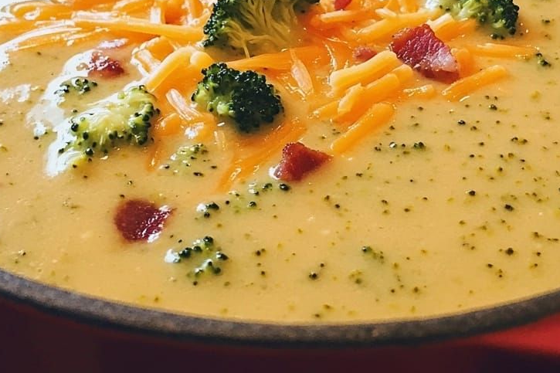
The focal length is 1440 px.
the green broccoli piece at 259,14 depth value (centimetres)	39.3
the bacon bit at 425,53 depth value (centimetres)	39.6
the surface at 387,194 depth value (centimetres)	36.0
